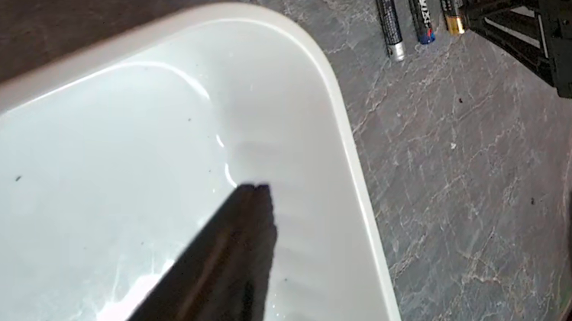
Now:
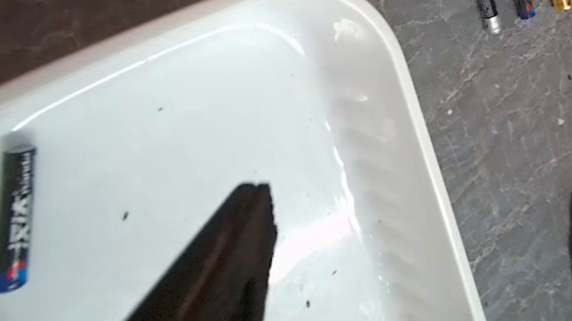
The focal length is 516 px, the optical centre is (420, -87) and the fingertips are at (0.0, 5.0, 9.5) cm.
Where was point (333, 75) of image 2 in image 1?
[241, 116]
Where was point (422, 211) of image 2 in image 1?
[342, 256]
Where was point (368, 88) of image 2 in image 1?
[288, 127]
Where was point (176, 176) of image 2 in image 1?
[36, 265]
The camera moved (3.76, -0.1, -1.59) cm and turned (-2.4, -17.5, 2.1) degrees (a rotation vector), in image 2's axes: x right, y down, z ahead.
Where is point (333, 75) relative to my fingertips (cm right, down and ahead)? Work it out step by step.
Same point in image 1: (241, 116)
Lens distortion: small
Corrected for the turn = (241, 116) rotated by (2.4, 17.5, -2.1) degrees = (413, 85)
Shift in x = 413 - 333 = 80 px
Pixels from centre = 413 - 420 = -7 px
Depth = (focal length × move right - pixels from centre × move ahead) / shift = (516 × 3.76 - (-7) × (-1.59)) / 80 = (1940.16 - 11.13) / 80 = 1929.03 / 80 = 24.1 cm
Right of the camera ≈ -4.0 cm
Down from the camera ≈ 7.1 cm
Offset = (right, down, depth) - fingertips = (-4.0, 7.1, 24.1) - (0.0, 5.0, 9.5) = (-4.0, 2.1, 14.6) cm
Would the fingertips close on that exact spot? no
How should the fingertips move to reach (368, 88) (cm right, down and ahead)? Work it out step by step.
Same point in image 1: (288, 127)
Lens distortion: small
Corrected for the turn = (288, 127) rotated by (2.4, 17.5, -2.1) degrees = (456, 98)
Shift in x = 456 - 368 = 88 px
Pixels from centre = 456 - 420 = 36 px
Depth = (focal length × move right - pixels from centre × move ahead) / shift = (516 × 3.76 - 36 × (-1.59)) / 88 = (1940.16 - (-57.24)) / 88 = 1997.4 / 88 = 22.7 cm
Right of the camera ≈ -2.3 cm
Down from the camera ≈ 7.2 cm
Offset = (right, down, depth) - fingertips = (-2.3, 7.2, 22.7) - (0.0, 5.0, 9.5) = (-2.3, 2.2, 13.2) cm
Would the fingertips close on that exact spot? no
